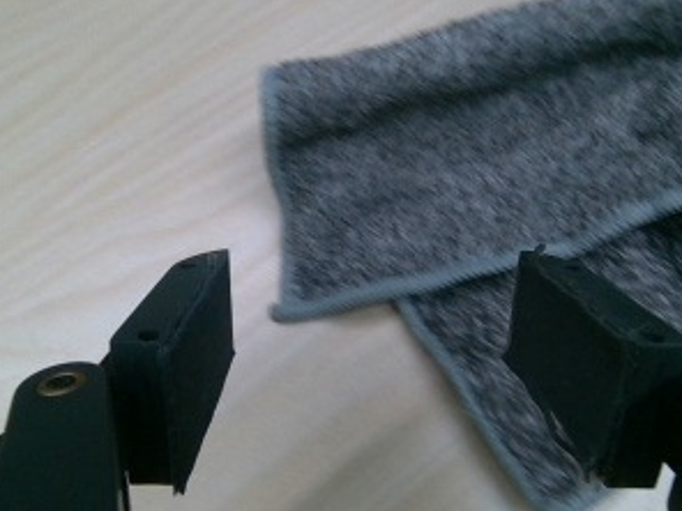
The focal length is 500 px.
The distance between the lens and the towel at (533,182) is 18 centimetres.
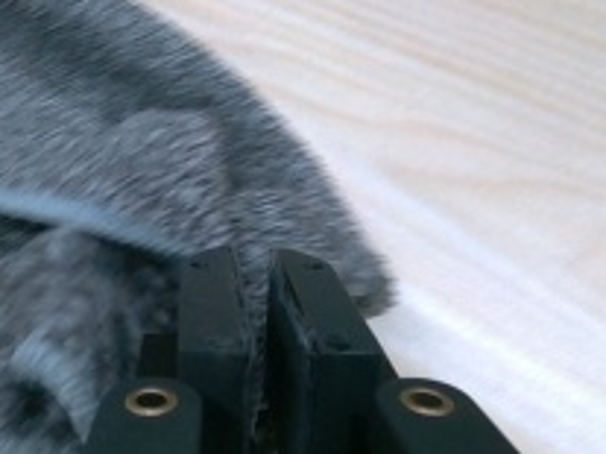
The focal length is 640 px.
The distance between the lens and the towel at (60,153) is 19 centimetres.
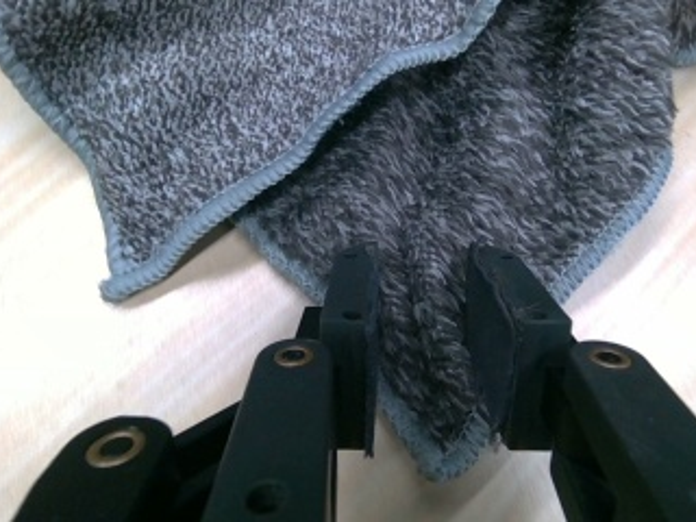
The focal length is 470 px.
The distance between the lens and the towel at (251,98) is 11 centimetres.
